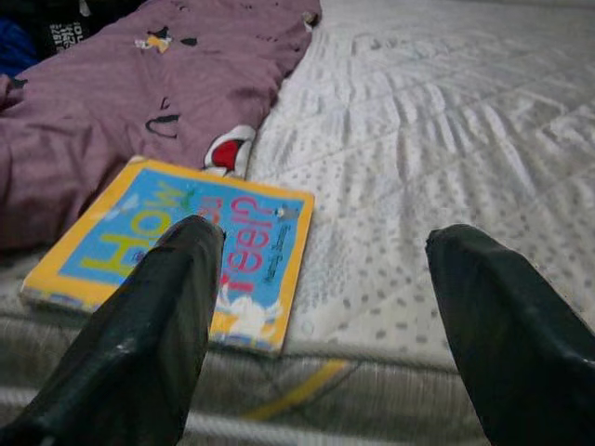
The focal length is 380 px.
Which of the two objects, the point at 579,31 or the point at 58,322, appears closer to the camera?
the point at 58,322

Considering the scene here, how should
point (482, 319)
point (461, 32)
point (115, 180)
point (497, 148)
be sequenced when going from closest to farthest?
point (482, 319) → point (115, 180) → point (497, 148) → point (461, 32)

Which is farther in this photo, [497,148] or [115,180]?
[497,148]

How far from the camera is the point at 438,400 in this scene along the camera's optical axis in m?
0.251

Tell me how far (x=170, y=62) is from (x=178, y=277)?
632 millimetres

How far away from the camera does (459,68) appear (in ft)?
2.353

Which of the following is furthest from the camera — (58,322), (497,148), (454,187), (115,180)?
(497,148)

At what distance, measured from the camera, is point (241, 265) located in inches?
11.59

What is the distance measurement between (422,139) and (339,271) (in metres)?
0.266

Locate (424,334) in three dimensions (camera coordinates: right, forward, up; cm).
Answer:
(9.1, 27.0, -8.3)

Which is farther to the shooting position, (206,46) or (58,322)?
(206,46)

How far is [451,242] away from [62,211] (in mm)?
319

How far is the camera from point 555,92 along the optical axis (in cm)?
64.6

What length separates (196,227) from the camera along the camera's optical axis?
0.288ft

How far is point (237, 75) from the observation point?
1.847ft

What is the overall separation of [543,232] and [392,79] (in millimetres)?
400

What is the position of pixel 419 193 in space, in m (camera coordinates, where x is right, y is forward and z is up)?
(0.130, 0.403, 0.026)

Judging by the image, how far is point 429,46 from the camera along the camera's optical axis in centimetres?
81.7

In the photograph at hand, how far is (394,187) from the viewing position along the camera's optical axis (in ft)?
1.346

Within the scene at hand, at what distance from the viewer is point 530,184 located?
0.424 metres

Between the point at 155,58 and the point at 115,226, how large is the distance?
437mm

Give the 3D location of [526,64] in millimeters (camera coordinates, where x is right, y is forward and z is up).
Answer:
(458, 754, 305)

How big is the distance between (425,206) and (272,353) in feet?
0.737
